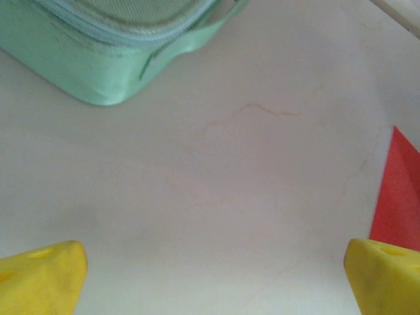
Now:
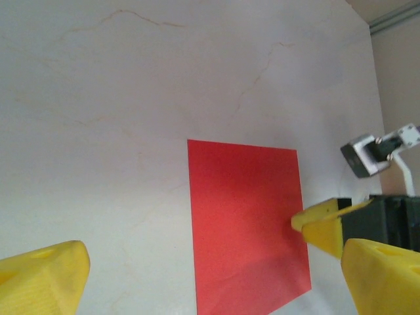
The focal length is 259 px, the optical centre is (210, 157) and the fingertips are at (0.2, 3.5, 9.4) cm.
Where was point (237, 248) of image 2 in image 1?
out of view
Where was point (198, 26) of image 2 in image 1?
[310, 113]
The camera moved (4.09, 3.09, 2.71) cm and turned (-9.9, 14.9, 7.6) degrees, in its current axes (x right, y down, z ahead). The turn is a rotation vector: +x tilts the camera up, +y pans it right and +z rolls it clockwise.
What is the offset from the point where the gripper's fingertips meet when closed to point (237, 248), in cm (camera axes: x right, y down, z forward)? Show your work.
Same point in image 1: out of view, so can't triangulate
Estimated depth ≈ 27.8 cm
Right of the camera = (x - centre x) × depth / focal length = (237 - 210) × 27.8 / 259 = 2.9 cm
Down from the camera = (y - centre y) × depth / focal length = (248 - 157) × 27.8 / 259 = 9.8 cm
Offset = (right, down, depth) - fingertips = (2.9, 9.8, 27.8) - (0.2, 3.5, 9.4) = (2.7, 6.3, 18.4) cm
Between the fingers? no
